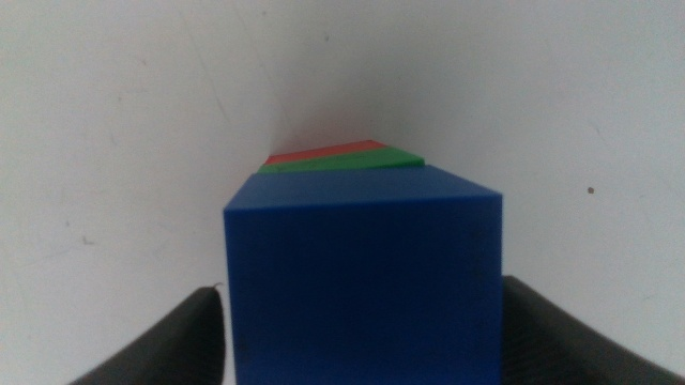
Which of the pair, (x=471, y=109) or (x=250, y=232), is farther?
(x=471, y=109)

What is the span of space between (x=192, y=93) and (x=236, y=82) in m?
0.02

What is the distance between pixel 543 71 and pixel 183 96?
166mm

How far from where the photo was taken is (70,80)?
21.7 centimetres

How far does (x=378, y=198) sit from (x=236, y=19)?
16.0cm

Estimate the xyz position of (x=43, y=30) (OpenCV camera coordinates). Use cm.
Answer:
(-13.4, -7.2, 21.3)

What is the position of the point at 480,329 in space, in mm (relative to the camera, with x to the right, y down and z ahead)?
(26, 26, 95)

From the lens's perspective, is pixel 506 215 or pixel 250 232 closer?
pixel 250 232

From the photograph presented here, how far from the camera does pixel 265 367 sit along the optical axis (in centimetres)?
8.9

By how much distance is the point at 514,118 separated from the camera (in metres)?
0.23

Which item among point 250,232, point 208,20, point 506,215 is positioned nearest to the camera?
point 250,232

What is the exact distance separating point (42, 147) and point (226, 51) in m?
0.10

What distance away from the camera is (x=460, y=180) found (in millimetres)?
108

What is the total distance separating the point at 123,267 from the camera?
233mm

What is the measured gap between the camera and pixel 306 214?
0.282 feet

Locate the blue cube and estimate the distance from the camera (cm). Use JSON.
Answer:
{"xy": [364, 279], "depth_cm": 8.7}

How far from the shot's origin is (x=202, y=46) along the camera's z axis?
218mm

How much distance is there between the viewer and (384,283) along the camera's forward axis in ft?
0.29
